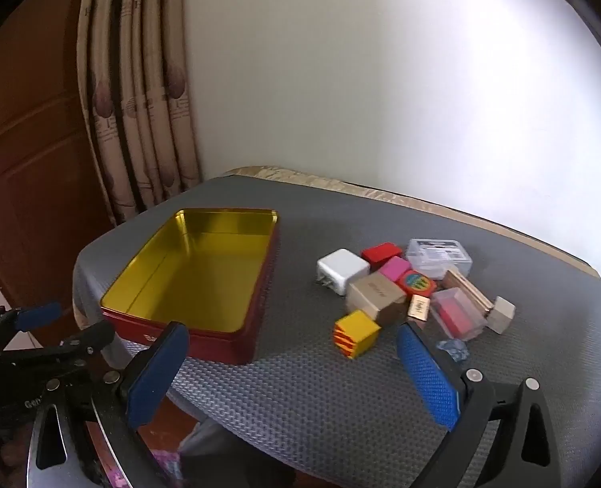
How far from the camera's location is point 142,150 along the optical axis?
697 millimetres

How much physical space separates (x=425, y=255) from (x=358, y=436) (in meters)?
0.221

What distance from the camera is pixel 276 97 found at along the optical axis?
600 mm

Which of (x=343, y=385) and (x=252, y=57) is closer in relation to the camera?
(x=343, y=385)

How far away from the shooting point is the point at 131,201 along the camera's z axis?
71.6cm

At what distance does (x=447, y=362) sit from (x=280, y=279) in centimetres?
25.3

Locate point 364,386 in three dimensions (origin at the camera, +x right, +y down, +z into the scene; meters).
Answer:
(0.057, 0.124, 0.186)

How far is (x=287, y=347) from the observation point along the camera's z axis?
225mm

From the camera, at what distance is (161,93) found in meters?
0.659

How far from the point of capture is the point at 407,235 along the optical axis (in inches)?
15.36

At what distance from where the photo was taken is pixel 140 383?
57 millimetres

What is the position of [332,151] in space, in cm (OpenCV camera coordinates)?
(8.3, -23.9, 60.5)

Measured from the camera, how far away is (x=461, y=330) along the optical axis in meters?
0.206

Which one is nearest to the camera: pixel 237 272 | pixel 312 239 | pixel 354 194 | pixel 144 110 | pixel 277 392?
pixel 277 392

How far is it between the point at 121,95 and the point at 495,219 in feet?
3.735

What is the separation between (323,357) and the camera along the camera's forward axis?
0.702 feet

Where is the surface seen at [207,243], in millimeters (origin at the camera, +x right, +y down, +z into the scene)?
(-151, -2, 379)

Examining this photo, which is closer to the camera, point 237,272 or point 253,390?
point 253,390

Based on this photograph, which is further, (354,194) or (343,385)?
(354,194)

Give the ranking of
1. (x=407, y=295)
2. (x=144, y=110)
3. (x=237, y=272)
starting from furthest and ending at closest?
(x=144, y=110) → (x=237, y=272) → (x=407, y=295)

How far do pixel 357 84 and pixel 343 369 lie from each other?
567 millimetres

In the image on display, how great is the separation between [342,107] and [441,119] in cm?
23.7

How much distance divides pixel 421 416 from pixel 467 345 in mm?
100
